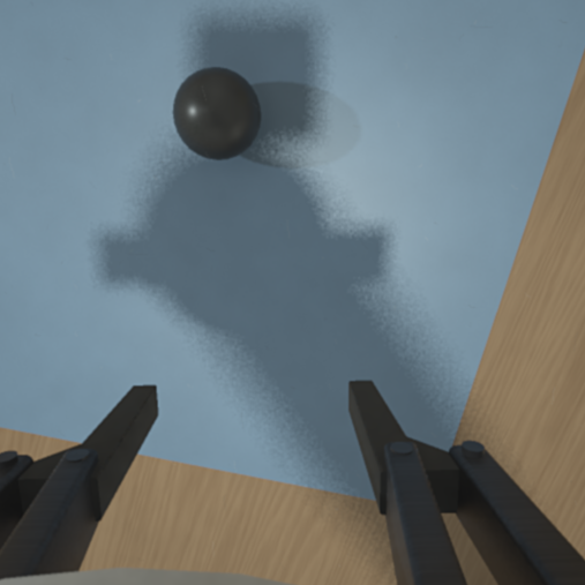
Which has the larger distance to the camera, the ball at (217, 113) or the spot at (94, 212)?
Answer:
spot at (94, 212)
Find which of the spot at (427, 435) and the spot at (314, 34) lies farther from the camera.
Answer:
spot at (427, 435)
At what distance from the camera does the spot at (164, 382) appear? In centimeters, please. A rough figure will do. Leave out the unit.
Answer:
29
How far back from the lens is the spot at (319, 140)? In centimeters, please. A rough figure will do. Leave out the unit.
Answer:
26
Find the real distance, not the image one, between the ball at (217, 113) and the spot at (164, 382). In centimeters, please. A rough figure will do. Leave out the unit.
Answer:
16
